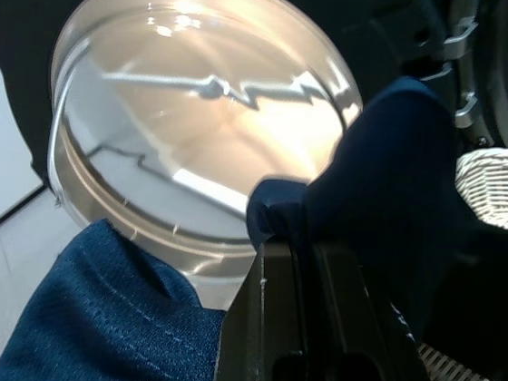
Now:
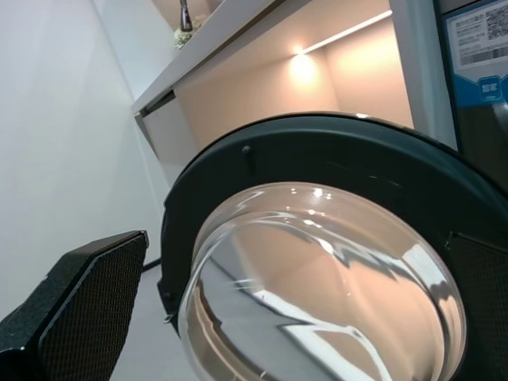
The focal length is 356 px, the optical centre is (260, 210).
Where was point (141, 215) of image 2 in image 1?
hidden
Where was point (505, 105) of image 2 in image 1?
out of view
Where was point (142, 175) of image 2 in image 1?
hidden
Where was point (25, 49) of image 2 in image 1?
out of view
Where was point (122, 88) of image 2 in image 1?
out of view
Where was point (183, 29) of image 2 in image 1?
out of view
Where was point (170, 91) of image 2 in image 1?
out of view
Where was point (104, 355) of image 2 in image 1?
on the gripper
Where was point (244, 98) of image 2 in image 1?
out of view
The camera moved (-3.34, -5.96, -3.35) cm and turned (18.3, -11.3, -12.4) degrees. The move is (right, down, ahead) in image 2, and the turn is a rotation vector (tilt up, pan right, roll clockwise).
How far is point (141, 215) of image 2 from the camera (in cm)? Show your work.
Same point in image 1: hidden, so can't triangulate
Depth ≈ 157.3 cm
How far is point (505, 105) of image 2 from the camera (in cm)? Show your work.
Same point in image 1: out of view, so can't triangulate
Depth ≈ 26.2 cm
